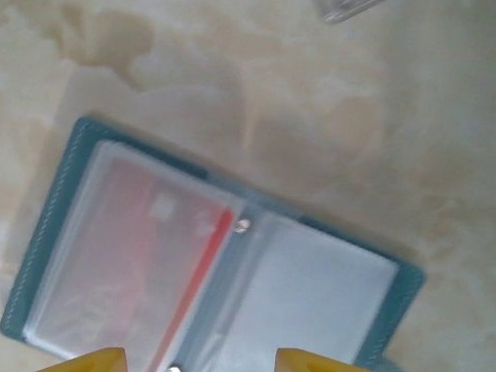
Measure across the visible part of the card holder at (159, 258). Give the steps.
True span ≈ 15.7 cm
Edges: (38, 222), (373, 368)
Span in the image = sqrt((373 - 38)^2 + (368 - 222)^2) = 365 px
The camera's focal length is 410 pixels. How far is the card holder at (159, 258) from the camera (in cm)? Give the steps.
Depth = focal length * true span / span in the image = 410 * 15.7 / 365 = 17.6 cm
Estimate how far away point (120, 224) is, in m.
0.164
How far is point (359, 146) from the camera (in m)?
0.169
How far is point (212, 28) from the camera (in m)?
0.163
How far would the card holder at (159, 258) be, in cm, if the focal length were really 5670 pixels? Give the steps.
Depth = focal length * true span / span in the image = 5670 * 15.7 / 365 = 243.9 cm
